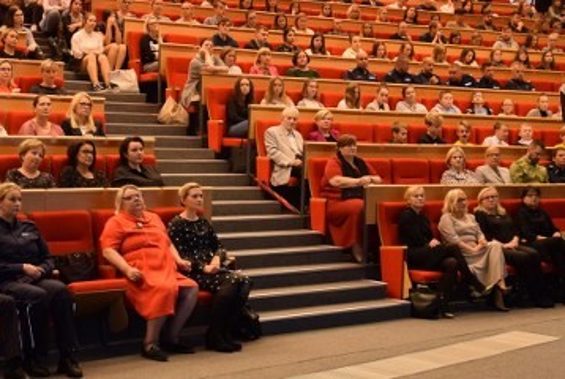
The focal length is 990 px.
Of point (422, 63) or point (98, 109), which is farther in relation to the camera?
point (422, 63)

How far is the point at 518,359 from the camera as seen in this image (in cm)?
490

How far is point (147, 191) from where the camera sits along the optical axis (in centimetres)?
591

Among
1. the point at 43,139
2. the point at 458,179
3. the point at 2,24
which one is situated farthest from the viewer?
the point at 2,24

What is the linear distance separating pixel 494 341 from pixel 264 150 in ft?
9.62

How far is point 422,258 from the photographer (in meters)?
6.72

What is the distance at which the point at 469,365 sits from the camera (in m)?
4.72

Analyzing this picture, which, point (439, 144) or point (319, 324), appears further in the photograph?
point (439, 144)

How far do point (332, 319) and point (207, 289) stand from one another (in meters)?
1.00

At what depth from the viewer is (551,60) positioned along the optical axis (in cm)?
1283

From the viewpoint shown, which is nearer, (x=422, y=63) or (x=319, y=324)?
(x=319, y=324)

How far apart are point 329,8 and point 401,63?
296cm

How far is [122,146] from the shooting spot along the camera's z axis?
631 cm

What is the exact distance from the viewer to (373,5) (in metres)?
14.1

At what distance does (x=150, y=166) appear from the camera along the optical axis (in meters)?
6.45

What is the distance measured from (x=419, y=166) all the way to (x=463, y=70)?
377 centimetres

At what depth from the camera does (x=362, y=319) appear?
621cm

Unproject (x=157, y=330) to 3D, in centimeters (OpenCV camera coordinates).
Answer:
(-65, 73, 509)

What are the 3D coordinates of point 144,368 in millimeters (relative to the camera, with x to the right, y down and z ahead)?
(-673, 873, 4783)

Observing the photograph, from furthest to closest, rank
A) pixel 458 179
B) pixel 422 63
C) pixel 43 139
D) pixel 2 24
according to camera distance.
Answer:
1. pixel 422 63
2. pixel 2 24
3. pixel 458 179
4. pixel 43 139

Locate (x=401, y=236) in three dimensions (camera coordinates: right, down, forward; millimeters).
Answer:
(816, 321, 6887)

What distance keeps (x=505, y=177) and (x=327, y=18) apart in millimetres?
5213

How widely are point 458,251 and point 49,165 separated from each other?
9.07 ft
